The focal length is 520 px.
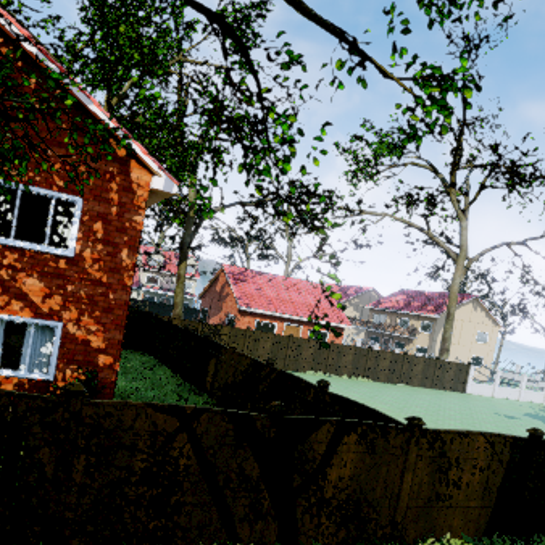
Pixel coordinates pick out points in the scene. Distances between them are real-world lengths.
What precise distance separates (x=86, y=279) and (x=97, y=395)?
2904 millimetres

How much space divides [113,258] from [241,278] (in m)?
31.5

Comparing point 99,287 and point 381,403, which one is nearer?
point 99,287

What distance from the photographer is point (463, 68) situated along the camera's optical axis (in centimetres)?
668

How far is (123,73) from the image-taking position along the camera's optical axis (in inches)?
736

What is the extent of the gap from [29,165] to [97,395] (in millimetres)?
5668

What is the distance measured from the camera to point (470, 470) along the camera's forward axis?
10.5 m

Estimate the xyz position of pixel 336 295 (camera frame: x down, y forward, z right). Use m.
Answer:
(0.39, 7.55, 0.90)

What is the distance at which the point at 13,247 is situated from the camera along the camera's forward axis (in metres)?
11.6

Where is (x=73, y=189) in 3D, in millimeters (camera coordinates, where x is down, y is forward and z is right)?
(-1883, 12195, -4733)

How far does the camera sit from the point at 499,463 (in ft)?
35.6

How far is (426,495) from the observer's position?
10.0m

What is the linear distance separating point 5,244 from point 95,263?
2.02 metres

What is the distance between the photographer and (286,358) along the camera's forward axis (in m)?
34.8

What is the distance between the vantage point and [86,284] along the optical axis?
40.4 ft

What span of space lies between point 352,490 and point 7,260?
8987 mm

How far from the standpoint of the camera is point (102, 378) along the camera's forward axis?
40.9 feet

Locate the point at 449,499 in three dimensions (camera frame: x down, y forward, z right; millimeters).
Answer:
(4660, 10272, 3567)

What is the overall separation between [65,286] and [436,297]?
196 feet

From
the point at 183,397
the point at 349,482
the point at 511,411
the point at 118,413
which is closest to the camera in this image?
the point at 118,413

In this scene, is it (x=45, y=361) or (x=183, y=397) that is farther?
(x=183, y=397)

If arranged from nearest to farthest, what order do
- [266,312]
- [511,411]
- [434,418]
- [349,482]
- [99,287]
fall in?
[349,482], [99,287], [434,418], [511,411], [266,312]

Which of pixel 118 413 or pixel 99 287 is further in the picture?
pixel 99 287
